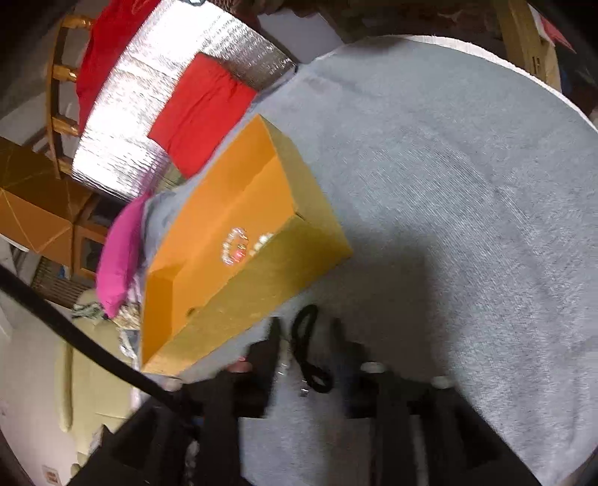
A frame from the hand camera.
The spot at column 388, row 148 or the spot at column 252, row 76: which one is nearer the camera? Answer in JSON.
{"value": "spot at column 388, row 148"}
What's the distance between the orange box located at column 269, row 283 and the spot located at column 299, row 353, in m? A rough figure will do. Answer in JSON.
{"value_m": 0.06}
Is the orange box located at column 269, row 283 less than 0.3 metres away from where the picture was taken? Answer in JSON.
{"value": true}
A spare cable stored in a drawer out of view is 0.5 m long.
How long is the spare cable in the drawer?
0.5 m
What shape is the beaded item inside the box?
The beaded item is ring-shaped, like a small bracelet.
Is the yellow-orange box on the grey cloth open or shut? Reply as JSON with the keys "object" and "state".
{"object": "yellow-orange box", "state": "open"}
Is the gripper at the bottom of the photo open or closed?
The gripper is open, with a gap between its two fingers.
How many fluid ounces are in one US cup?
8 fluid ounces
